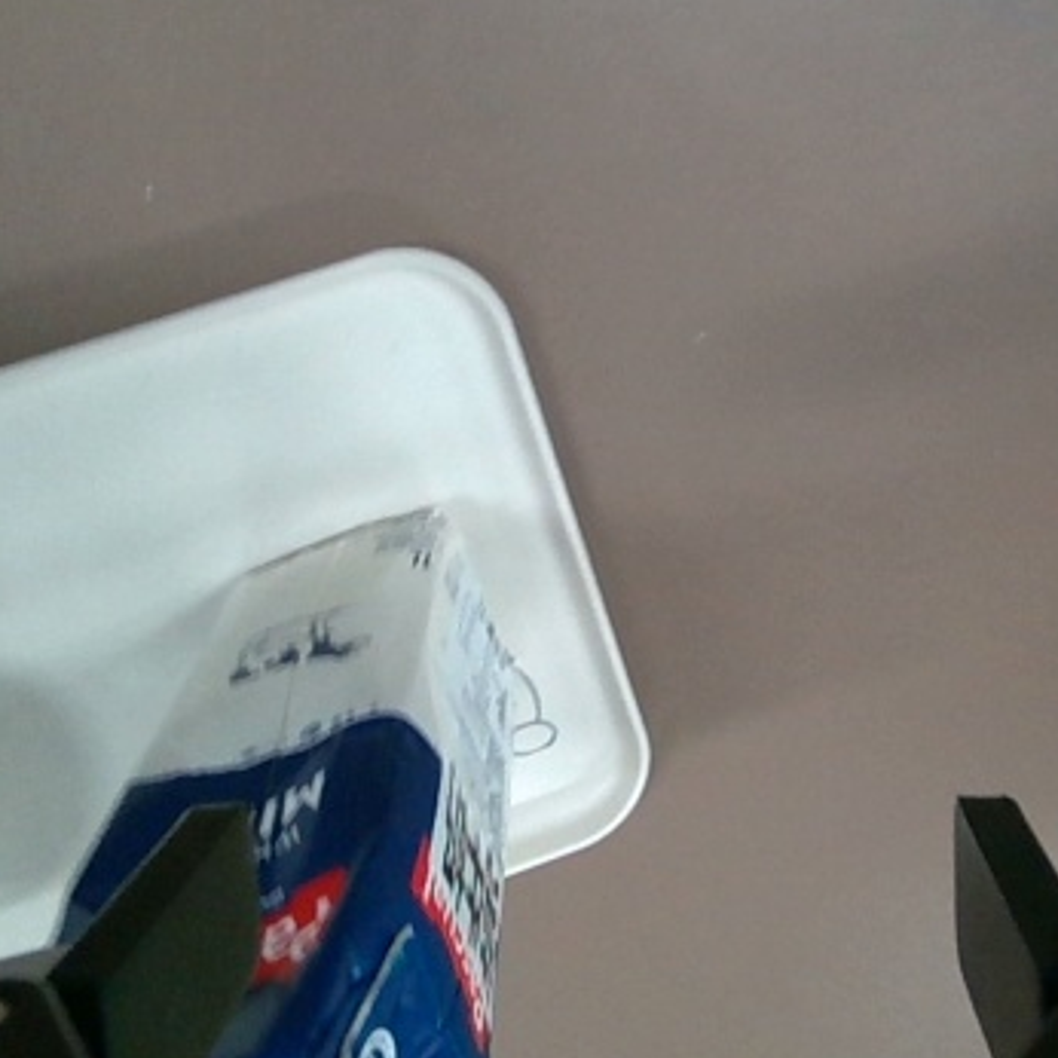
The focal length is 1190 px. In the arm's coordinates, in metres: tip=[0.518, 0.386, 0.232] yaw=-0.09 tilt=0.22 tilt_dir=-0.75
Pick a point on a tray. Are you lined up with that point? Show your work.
Tray: at (157, 444)
Spot straight below the gripper: (520, 403)
Offset right in the picture ~ -0.112 m
Offset up in the picture ~ -0.006 m
Picture right, in the arm's axes = (cos(yaw), sin(yaw)) = (cos(-0.09), sin(-0.09)) = (0.996, -0.090)
Picture up, in the arm's axes = (-sin(yaw), cos(yaw)) = (0.090, 0.996)
Move = offset right * picture right + offset up * picture up = -0.112 * (0.996, -0.090) + (-0.006) * (0.090, 0.996) = (-0.112, 0.004) m
New position = tip + move = (0.518, 0.386) + (-0.112, 0.004) = (0.406, 0.390) m
Distance to move = sqrt((-0.112)**2 + 0.004**2) = 0.112 m
Lined up (within 0.02 m)? 0.112 >= 0.02, so no
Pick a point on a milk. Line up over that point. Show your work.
Milk: at (340, 873)
Spot straight below the gripper: (520, 403)
Offset right in the picture ~ -0.041 m
Offset up in the picture ~ -0.028 m
Picture right, in the arm's axes = (cos(yaw), sin(yaw)) = (cos(-0.09), sin(-0.09)) = (0.996, -0.090)
Picture up, in the arm's axes = (-sin(yaw), cos(yaw)) = (0.090, 0.996)
Move = offset right * picture right + offset up * picture up = -0.041 * (0.996, -0.090) + (-0.028) * (0.090, 0.996) = (-0.043, -0.024) m
New position = tip + move = (0.518, 0.386) + (-0.043, -0.024) = (0.475, 0.362) m
Distance to move = sqrt((-0.043)**2 + (-0.024)**2) = 0.049 m
Already lined up (within 0.02 m)? 0.049 >= 0.02, so no
